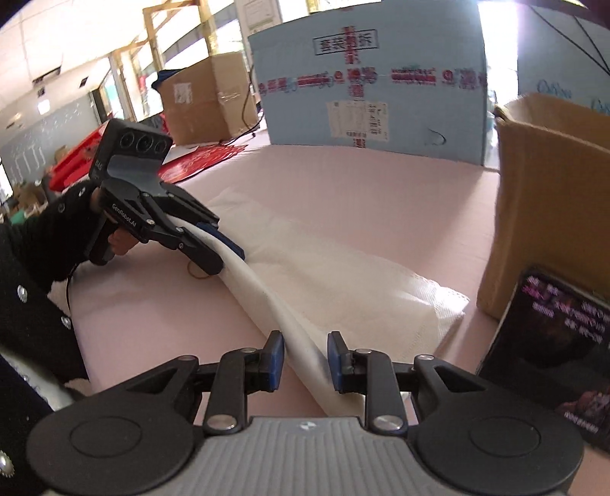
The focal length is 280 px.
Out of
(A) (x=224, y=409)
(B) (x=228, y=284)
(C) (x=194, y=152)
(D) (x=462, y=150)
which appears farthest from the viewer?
(C) (x=194, y=152)

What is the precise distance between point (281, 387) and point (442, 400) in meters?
0.127

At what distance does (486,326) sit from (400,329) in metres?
0.066

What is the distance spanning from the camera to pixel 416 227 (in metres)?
0.279

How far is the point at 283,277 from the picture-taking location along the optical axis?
9.99 inches

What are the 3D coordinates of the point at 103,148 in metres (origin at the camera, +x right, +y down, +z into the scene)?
(-0.215, -0.131, 0.226)

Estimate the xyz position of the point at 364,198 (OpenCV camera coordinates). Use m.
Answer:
(0.072, -0.092, 0.344)

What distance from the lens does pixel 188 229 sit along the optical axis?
24.1 cm

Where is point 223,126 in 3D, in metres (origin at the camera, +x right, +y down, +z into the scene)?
(-0.254, -0.444, 0.767)

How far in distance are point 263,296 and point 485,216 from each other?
25.7cm

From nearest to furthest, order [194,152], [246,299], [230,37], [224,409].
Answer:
[224,409], [246,299], [194,152], [230,37]

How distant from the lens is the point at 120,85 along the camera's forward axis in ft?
9.950

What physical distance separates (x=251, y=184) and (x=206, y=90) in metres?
0.521

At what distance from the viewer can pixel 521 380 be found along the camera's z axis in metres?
0.123

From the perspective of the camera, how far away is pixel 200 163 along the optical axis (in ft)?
2.016

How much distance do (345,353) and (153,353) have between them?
0.583ft

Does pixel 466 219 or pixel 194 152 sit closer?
pixel 466 219

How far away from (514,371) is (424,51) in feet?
1.440

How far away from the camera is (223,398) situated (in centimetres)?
6.7

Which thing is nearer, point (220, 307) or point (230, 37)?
point (220, 307)

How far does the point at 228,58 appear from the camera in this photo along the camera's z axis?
2.137 feet

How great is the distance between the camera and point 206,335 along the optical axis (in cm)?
21.5

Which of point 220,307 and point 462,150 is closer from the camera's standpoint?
point 220,307
